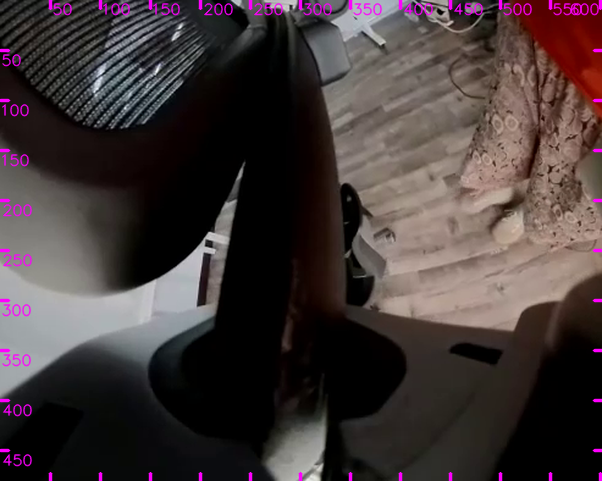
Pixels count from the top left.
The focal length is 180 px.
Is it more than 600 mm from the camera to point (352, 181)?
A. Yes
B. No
A. Yes
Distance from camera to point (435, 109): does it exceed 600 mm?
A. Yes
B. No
A. Yes
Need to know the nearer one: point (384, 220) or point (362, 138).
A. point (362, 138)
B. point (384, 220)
B. point (384, 220)
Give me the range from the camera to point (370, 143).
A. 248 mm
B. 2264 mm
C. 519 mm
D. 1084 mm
D. 1084 mm
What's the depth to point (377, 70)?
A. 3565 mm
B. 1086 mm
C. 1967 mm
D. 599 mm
B. 1086 mm
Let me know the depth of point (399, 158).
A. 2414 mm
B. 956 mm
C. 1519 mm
B. 956 mm
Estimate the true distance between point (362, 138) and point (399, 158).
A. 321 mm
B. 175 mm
A. 321 mm
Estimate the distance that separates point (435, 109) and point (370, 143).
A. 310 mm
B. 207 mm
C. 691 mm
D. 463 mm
D. 463 mm
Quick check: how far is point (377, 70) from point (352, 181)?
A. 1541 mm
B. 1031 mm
B. 1031 mm
